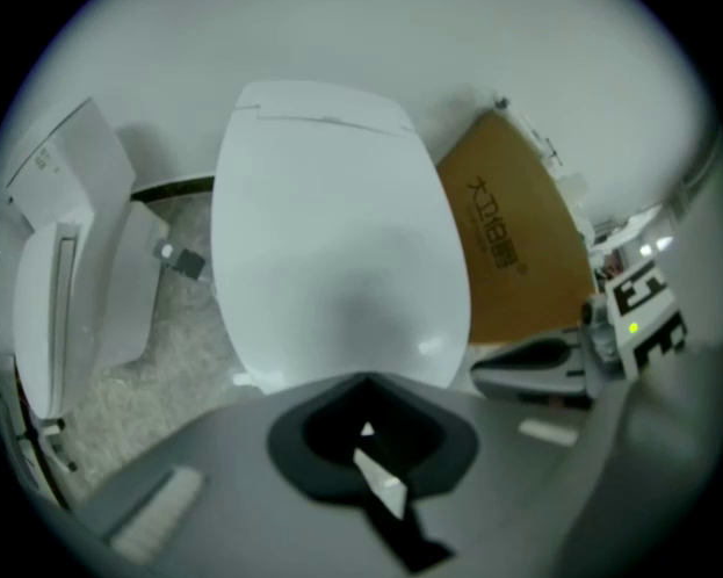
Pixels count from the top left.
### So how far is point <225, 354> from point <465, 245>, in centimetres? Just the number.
94.1

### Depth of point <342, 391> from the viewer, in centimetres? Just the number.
8.3

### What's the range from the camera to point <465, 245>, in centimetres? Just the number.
58.9

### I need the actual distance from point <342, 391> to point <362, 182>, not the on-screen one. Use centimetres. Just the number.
26.1

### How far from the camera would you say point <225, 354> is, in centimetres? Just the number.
48.7

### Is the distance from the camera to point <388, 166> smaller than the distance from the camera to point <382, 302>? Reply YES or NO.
NO

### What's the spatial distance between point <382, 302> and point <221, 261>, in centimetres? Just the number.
18.7

